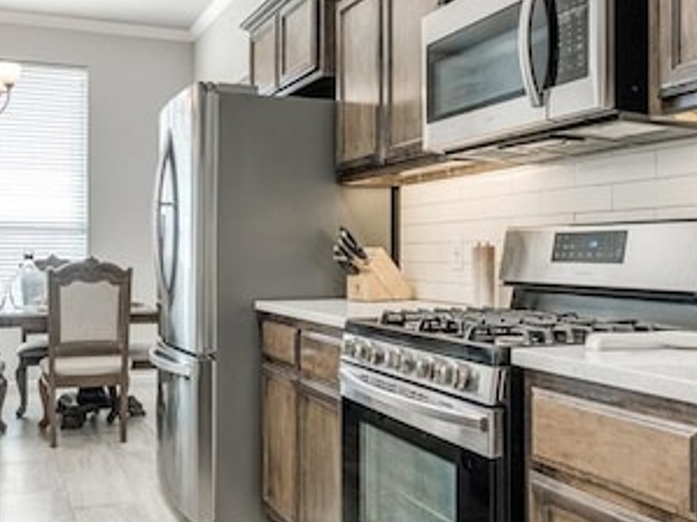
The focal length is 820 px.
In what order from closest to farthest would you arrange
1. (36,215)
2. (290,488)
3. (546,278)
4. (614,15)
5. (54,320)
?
(614,15)
(546,278)
(290,488)
(54,320)
(36,215)

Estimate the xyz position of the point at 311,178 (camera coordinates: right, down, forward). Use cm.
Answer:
(-16, -34, 339)

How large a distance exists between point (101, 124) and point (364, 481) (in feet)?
16.6

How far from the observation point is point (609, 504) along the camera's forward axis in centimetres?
147

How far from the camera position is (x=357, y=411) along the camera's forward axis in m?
2.29

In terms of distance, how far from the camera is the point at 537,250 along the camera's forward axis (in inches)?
100

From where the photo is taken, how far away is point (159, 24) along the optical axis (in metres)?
6.66

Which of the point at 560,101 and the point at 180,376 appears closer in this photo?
the point at 560,101

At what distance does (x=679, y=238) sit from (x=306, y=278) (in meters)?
1.67

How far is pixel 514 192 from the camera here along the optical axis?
2.81m

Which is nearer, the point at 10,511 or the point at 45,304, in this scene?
the point at 10,511

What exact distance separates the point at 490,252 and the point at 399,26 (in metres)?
0.87

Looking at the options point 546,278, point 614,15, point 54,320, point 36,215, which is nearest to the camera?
point 614,15

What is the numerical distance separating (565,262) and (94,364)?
126 inches

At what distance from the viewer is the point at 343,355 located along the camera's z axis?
2.34m

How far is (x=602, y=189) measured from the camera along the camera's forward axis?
2400 millimetres

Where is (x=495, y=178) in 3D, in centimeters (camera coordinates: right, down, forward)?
(51, -29, 291)

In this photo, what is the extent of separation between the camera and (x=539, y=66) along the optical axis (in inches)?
78.5

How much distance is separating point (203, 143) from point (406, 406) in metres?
1.67

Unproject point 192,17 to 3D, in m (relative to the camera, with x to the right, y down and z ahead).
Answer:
(-1.25, -1.95, 6.48)

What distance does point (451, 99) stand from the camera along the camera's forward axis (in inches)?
97.1

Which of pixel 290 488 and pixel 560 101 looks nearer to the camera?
pixel 560 101

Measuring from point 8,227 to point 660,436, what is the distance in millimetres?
5882
